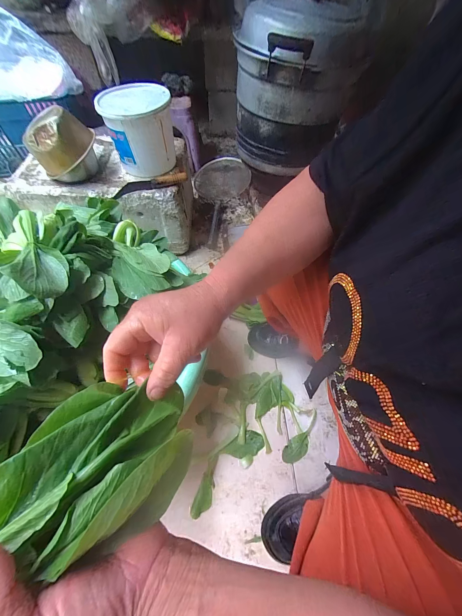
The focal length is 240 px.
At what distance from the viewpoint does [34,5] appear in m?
0.894

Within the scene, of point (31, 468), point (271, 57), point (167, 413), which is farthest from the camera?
point (271, 57)

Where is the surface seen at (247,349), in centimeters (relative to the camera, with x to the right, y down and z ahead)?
(4.8, 12.3, 71.8)

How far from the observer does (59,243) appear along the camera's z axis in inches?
14.88

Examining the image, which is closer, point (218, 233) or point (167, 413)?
point (167, 413)

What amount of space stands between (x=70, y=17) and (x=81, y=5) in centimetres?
5.7

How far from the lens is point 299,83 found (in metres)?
0.602

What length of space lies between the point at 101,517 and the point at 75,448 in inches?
2.45

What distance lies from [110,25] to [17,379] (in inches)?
49.69

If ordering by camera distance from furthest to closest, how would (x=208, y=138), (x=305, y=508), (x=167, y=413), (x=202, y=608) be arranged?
(x=208, y=138) > (x=305, y=508) > (x=167, y=413) > (x=202, y=608)

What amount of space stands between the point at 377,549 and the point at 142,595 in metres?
0.206

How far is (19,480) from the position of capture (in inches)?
6.18

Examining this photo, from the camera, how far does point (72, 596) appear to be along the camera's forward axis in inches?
5.09

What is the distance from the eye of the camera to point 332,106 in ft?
2.255

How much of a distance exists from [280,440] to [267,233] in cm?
52.7

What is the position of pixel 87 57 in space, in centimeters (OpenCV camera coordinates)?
(-60.0, -105.0, 102.7)

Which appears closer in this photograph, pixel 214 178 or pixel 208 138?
pixel 214 178

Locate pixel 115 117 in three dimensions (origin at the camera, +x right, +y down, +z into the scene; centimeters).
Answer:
(-28.0, -45.9, 59.1)

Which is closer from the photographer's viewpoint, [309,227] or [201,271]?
[309,227]

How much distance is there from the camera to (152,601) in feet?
0.463

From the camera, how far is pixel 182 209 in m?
0.755

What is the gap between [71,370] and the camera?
401 mm

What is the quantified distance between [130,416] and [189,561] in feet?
0.352
